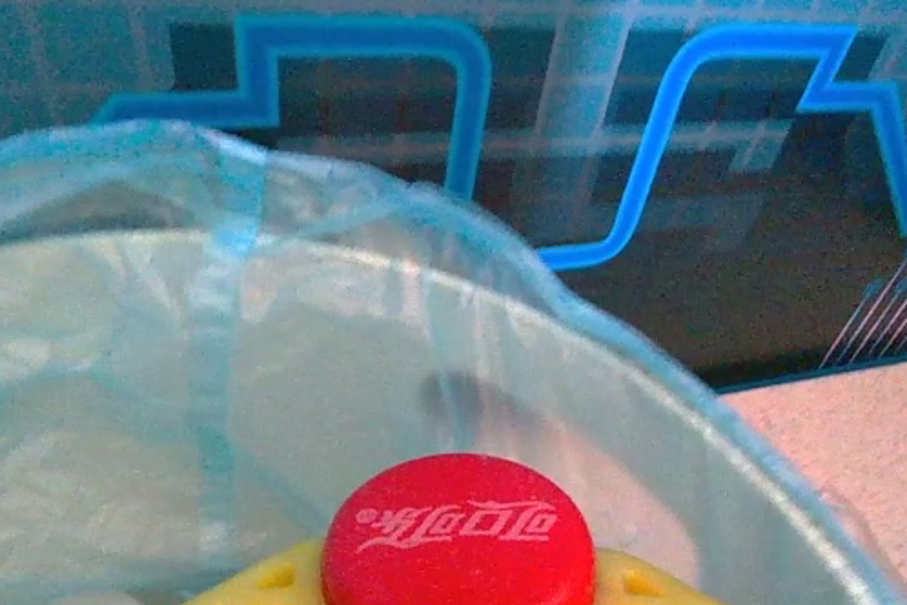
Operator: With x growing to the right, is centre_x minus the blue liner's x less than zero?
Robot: No.
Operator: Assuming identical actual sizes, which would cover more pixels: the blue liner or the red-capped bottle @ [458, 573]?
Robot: The red-capped bottle.
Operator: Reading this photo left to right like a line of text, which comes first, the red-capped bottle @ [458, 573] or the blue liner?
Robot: The blue liner.
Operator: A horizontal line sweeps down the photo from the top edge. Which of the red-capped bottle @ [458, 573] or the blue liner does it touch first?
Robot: The blue liner.
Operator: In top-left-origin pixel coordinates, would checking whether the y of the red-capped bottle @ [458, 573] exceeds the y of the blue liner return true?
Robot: Yes.
